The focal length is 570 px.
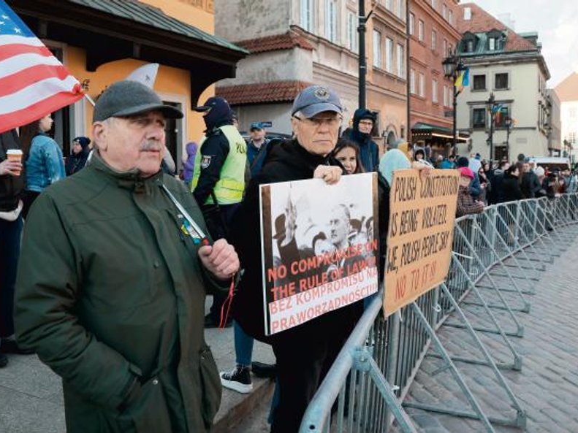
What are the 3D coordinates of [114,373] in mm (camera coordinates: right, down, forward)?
(-552, 497, 1776)

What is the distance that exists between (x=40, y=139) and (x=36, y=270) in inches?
133

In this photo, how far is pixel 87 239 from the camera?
1790 millimetres

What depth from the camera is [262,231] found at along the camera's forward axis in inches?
95.3

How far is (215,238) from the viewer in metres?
4.74

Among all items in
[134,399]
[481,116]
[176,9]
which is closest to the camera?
[134,399]

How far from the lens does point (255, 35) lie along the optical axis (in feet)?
66.0

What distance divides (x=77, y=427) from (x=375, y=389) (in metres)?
1.31

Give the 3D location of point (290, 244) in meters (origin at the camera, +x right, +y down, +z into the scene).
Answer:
(0.01, 0.13, 2.56)

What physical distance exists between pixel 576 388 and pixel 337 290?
3.11 m

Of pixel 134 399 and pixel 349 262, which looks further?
pixel 349 262

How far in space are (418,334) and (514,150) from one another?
2385 inches

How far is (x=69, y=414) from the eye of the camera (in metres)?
1.96

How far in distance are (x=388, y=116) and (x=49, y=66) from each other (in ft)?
84.1

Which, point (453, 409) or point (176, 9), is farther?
point (176, 9)

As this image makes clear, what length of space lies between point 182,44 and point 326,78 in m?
11.6

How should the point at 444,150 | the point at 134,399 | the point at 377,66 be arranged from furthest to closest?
1. the point at 444,150
2. the point at 377,66
3. the point at 134,399

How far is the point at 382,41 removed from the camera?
27.3 m

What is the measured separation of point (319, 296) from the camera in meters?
2.73

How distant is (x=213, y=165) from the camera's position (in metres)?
4.64

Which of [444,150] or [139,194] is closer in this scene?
[139,194]

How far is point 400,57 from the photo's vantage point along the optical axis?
3001cm

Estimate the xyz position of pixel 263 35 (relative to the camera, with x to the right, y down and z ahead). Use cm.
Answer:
(-90, -636, 1987)
